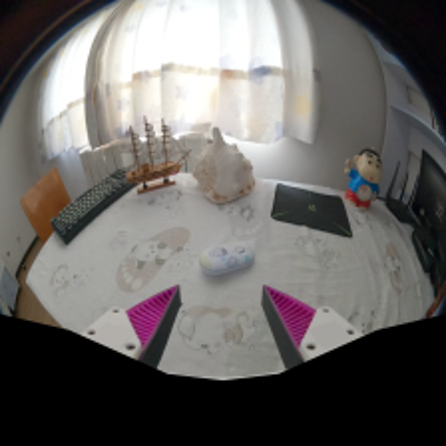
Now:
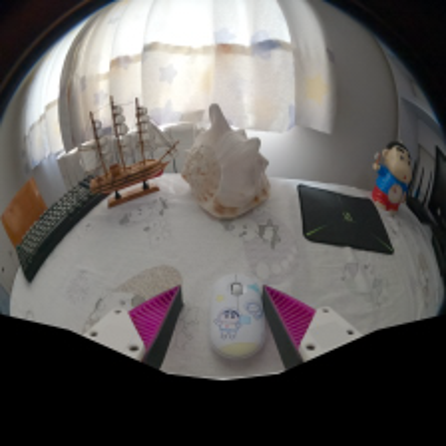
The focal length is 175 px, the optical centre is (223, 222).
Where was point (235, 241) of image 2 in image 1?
[224, 216]
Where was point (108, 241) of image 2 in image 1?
[140, 214]
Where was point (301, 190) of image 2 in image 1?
[279, 187]
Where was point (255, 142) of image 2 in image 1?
[240, 155]
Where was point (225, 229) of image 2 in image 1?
[219, 209]
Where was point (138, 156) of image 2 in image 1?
[162, 159]
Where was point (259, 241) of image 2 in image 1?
[239, 217]
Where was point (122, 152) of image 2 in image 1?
[151, 155]
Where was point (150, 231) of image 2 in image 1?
[170, 209]
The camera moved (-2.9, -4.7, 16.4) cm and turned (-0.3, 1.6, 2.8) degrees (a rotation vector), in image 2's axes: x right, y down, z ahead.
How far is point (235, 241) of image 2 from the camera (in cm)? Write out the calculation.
In image 1: (224, 216)
Lens distortion: small
Corrected for the turn = (224, 216) rotated by (0.3, -1.6, -2.8) degrees = (219, 215)
Disparity in y = 215 - 241 = -26 px
Pixels from centre = 215 - 222 = -7 px
Depth = (focal length * move down - pixels from centre * move ahead) / disparity = (175 * (-4.7) - (-7) * 16.4) / (-26) = (-822.5 - (-114.8)) / (-26) = -707.7 / (-26) = 27.2 cm
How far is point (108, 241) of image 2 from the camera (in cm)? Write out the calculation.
In image 1: (140, 214)
Lens distortion: too large to triangulate
Depth ~ 26.0 cm
